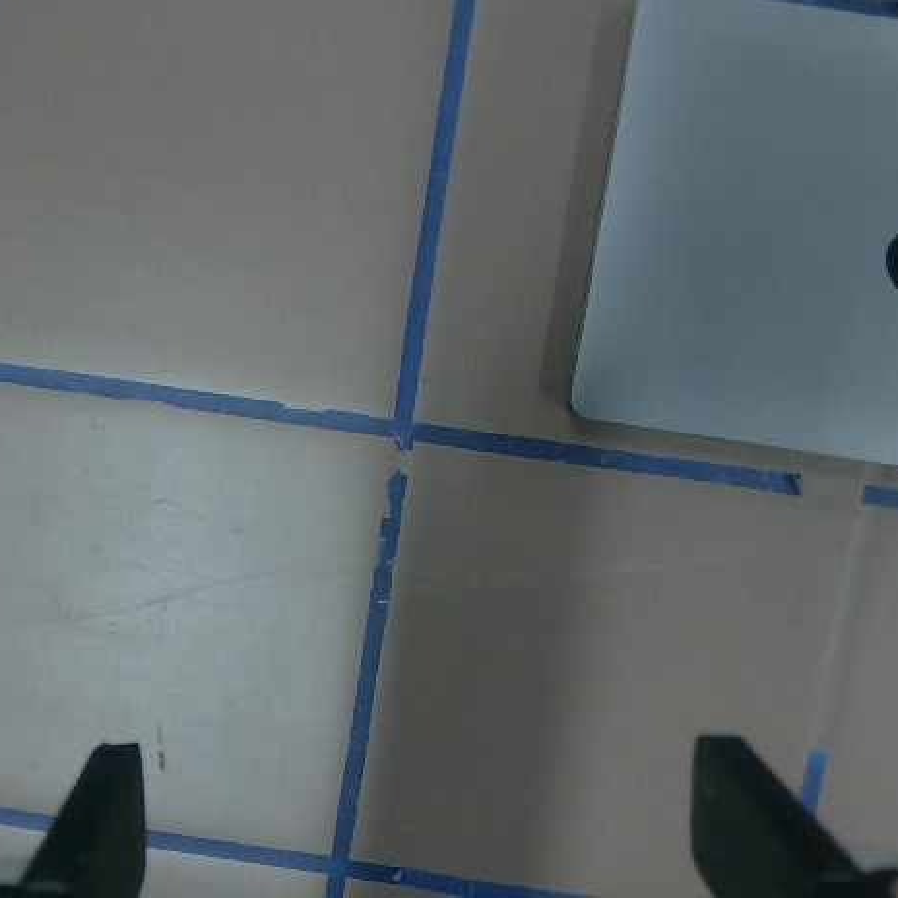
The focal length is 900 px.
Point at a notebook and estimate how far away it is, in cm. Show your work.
Position in the image: (786, 218)
Edges: (762, 444), (829, 11)
Size in pixels = √((829 - 762)² + (444 - 11)²) = 438 px
True size ≈ 21.0 cm
Distance from the camera = focal length × true size / size in pixels = 900 × 21.0 / 438 = 43.2 cm
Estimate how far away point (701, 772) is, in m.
0.143
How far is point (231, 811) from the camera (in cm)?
47.9
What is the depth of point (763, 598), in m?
0.461
